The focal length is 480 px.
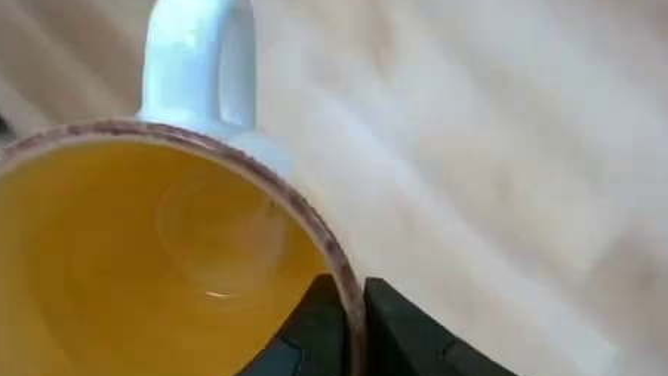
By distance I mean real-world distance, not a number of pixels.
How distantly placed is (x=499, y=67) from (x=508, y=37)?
1.9 cm

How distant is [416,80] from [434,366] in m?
0.269

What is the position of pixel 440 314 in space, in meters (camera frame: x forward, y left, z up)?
(0.297, -0.065, -0.078)

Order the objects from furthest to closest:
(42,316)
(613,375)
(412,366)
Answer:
(613,375)
(42,316)
(412,366)

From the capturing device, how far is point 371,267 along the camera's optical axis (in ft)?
0.997

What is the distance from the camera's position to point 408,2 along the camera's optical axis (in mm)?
319

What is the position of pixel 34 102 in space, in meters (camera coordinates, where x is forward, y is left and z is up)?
(0.340, 0.218, 0.062)

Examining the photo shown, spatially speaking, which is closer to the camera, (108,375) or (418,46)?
(108,375)

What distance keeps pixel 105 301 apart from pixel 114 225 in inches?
0.83

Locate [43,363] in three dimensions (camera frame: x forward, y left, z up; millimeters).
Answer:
(112, 72, -43)

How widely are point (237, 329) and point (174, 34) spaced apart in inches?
3.22

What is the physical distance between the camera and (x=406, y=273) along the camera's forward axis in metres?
0.302

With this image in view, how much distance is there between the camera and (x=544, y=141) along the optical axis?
302mm

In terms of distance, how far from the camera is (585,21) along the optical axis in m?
0.306

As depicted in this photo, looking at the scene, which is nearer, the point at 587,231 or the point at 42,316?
the point at 42,316

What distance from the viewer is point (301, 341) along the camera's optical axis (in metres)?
0.072

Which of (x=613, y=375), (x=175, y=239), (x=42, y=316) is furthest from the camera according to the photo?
(x=613, y=375)

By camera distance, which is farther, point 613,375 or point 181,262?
point 613,375

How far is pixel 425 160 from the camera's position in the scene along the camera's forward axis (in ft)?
1.011

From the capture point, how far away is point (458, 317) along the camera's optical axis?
295 millimetres

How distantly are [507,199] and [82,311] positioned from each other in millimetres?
249

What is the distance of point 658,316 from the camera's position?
11.17 inches
